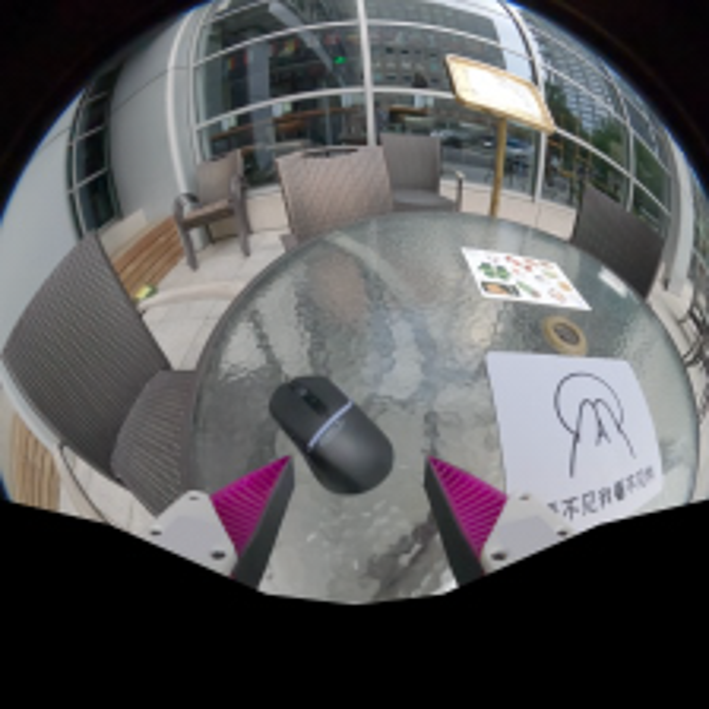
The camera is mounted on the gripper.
> Could a parallel gripper set to 70 mm close around the mouse @ 349,454?
yes
